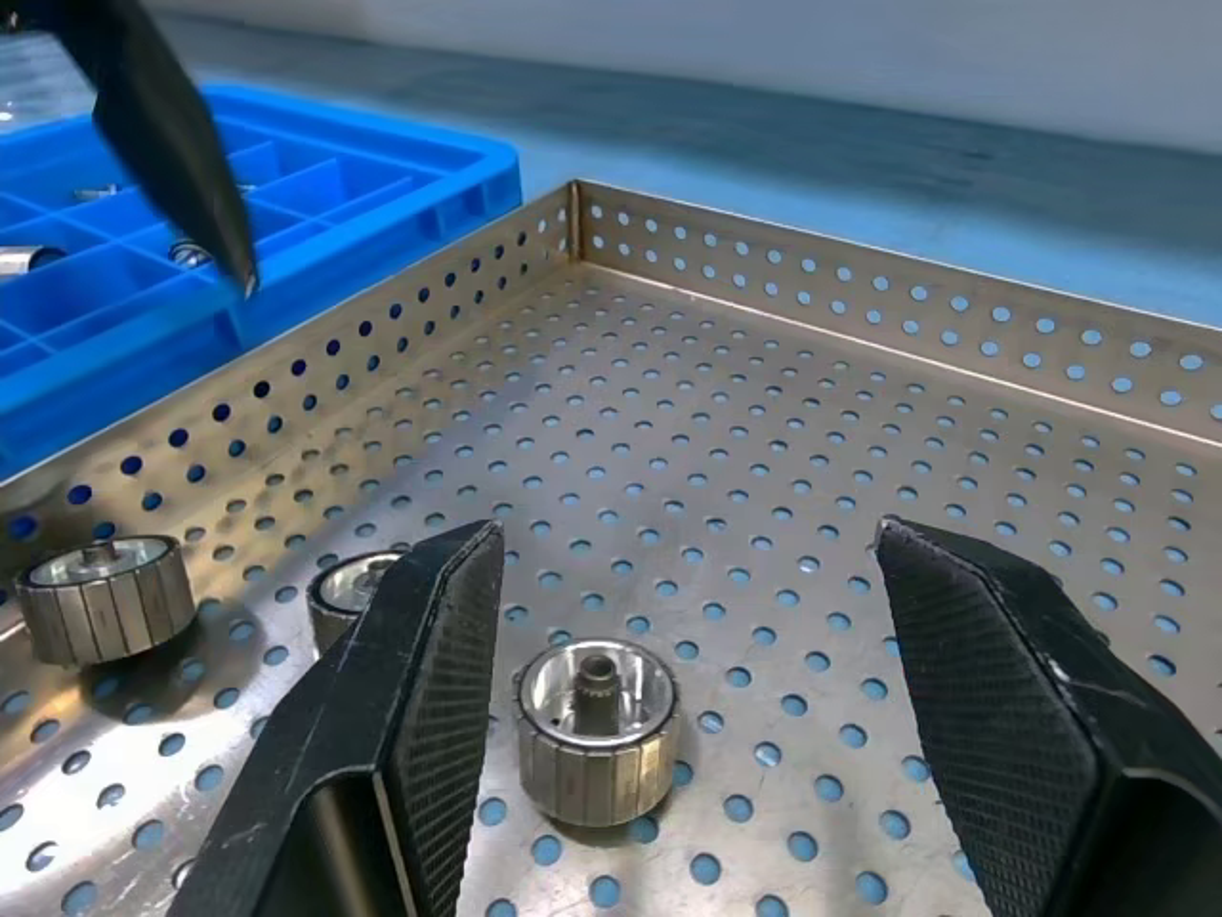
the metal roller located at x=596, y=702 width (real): 32 mm
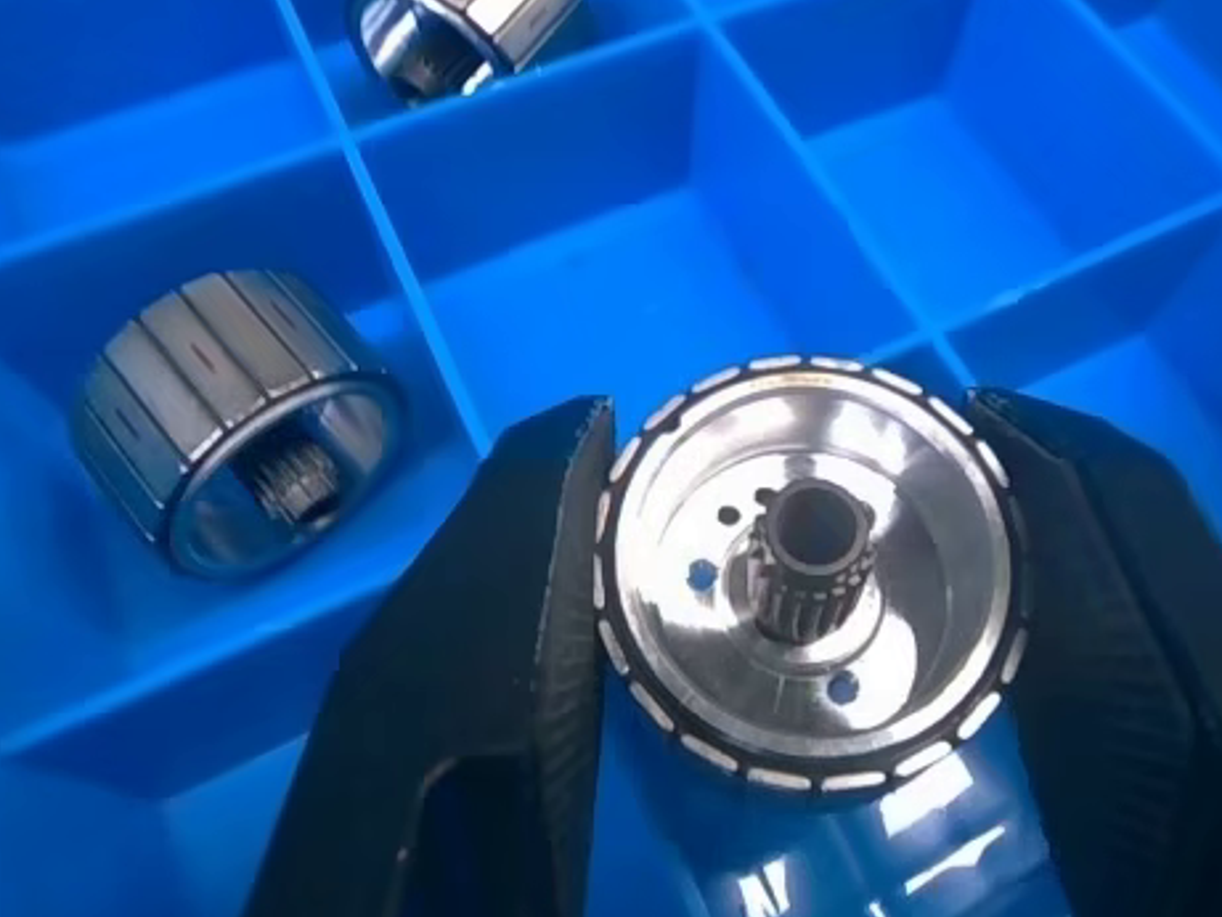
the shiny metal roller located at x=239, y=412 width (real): 33 mm
